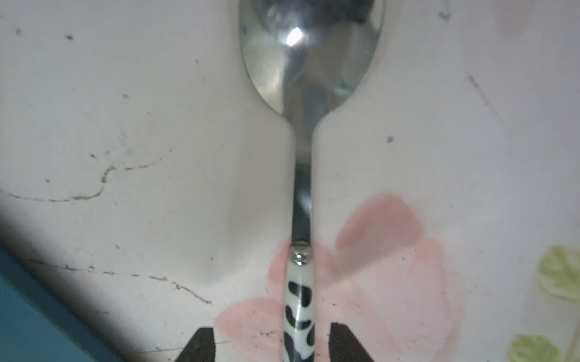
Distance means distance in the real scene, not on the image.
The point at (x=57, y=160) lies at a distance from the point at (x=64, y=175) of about 0.6 cm.
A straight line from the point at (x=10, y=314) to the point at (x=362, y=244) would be 16.2 cm long.
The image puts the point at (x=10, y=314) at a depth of 10.6 cm.
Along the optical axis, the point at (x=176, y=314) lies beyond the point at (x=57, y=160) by 2.5 cm.
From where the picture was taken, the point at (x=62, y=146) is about 8.5 cm away.
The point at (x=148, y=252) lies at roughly 10.0 cm from the camera.
